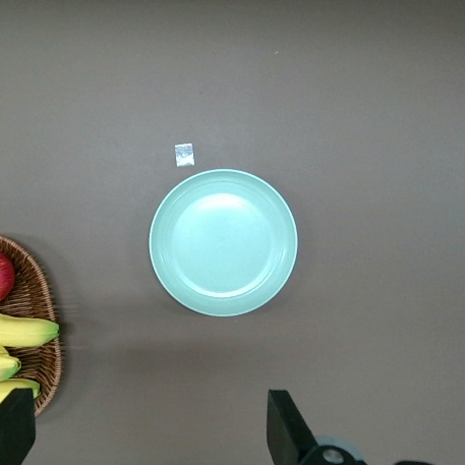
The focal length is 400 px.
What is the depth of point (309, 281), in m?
0.552
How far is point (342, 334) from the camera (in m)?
0.557
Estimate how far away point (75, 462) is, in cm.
57.7
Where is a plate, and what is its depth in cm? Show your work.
Location: (224, 241)
Edge pixels: (149, 243), (298, 243)
Size in the image = 298 - 149 = 149 px
True size ≈ 19.9 cm
Depth = focal length · true size / size in the image = 400 · 19.9 / 149 = 53.4 cm
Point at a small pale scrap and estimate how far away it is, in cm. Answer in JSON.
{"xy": [184, 154], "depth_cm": 54.1}
